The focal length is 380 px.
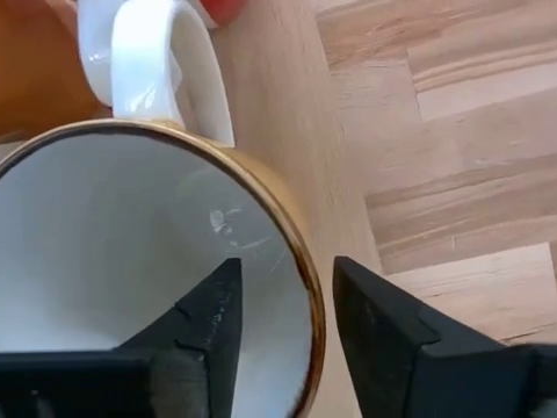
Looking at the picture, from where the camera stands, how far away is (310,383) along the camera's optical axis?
0.086m

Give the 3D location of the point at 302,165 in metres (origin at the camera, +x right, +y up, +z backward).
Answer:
(0.012, 0.022, -0.193)

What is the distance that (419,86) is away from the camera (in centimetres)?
22.6

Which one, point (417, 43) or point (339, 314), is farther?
point (417, 43)

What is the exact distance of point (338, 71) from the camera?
22.8cm

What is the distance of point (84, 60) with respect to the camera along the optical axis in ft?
0.340

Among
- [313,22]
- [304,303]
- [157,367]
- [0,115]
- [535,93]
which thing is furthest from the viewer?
[535,93]

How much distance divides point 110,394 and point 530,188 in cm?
25.7

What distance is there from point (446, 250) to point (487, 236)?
0.025m

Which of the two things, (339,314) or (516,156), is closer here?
(339,314)

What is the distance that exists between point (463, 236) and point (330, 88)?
0.417 feet

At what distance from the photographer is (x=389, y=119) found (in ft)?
0.756

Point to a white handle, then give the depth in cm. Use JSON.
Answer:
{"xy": [154, 64], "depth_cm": 9.1}

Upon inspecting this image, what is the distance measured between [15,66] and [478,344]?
0.154 metres

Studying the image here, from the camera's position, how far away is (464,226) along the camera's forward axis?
0.237 metres

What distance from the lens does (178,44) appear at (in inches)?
4.28

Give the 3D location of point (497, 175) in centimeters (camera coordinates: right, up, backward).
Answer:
(12.9, 2.0, -23.1)

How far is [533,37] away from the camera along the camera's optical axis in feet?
0.713
